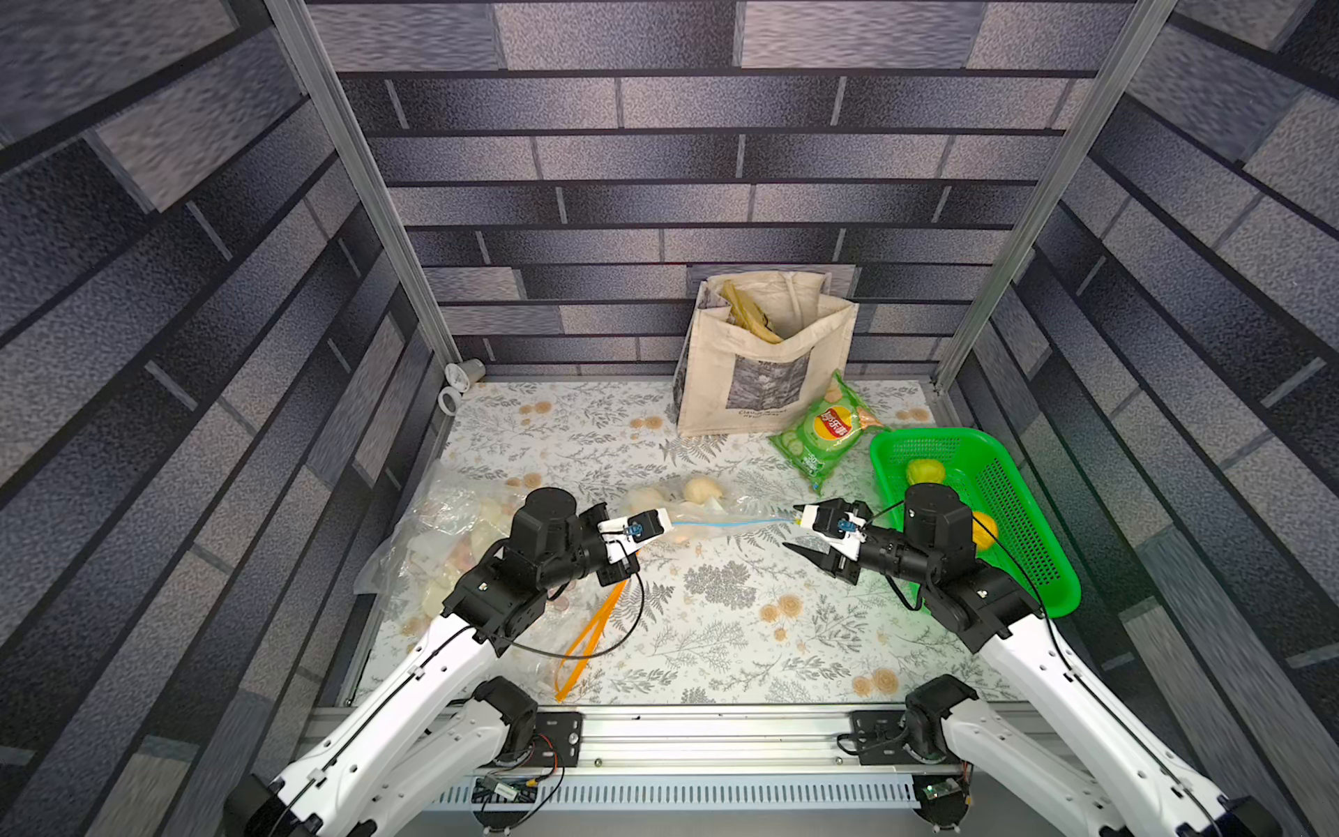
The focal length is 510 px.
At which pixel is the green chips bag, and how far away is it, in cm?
(814, 445), 101.4 cm
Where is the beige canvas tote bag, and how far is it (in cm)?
(754, 352), 91.1 cm
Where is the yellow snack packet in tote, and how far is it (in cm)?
(745, 311), 96.9 cm
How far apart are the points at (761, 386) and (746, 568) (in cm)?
34.5
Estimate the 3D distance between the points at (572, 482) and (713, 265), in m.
0.535
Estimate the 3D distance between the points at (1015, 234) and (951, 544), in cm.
73.8
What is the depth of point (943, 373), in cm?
123.3
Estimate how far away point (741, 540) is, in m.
0.968
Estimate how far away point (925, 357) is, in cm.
122.8
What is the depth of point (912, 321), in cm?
115.5
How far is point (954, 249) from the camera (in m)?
1.016
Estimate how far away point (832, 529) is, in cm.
57.9
